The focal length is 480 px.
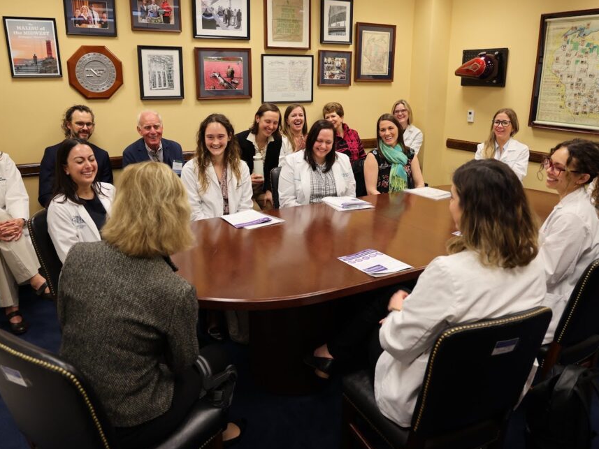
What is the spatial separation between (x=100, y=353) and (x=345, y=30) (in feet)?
13.7

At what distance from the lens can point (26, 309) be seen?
3.27 meters

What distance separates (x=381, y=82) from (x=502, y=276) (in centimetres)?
410

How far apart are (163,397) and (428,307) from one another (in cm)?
78

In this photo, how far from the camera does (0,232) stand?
3.05m

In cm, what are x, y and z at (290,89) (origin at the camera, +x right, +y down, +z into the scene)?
(-9, -127, 454)

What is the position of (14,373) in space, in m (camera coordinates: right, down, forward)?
(-0.66, 0.34, 1.11)

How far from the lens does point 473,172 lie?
4.24 feet

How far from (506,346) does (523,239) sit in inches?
11.1

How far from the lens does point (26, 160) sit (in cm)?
363

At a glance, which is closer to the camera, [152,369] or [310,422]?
[152,369]

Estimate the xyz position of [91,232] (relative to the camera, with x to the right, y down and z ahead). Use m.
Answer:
(-1.01, 0.04, 2.33)

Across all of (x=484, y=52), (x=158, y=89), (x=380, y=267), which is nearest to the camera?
(x=380, y=267)

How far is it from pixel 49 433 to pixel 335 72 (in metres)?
4.20

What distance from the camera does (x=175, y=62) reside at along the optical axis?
3943 mm

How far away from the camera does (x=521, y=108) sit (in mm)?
4448

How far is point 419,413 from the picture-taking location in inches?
52.1

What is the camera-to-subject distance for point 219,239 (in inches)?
89.0

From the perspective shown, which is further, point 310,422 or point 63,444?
point 310,422

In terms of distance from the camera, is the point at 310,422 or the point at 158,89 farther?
the point at 158,89

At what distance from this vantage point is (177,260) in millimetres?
1978

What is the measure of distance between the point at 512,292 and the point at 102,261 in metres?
1.10

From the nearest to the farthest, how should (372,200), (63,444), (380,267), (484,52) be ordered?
1. (63,444)
2. (380,267)
3. (372,200)
4. (484,52)
